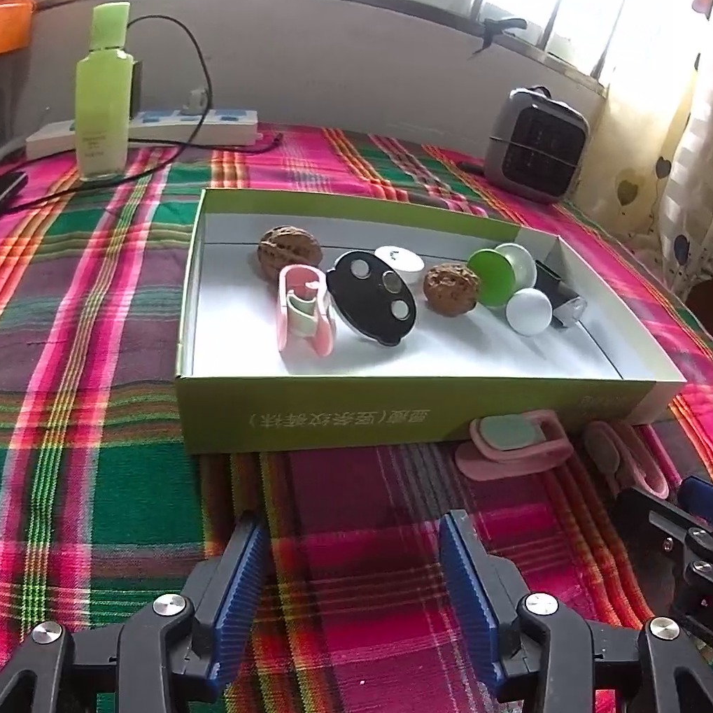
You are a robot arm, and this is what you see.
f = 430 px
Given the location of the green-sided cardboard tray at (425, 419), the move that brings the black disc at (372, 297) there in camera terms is 1.6 cm right, 5.4 cm down and 4.0 cm back.
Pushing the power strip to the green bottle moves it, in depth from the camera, closer
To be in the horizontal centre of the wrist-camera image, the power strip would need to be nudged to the right.
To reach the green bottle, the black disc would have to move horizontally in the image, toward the left.
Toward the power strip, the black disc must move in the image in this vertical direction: up.
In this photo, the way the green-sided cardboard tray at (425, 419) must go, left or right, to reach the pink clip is left.
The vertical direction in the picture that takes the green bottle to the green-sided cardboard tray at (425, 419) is down.
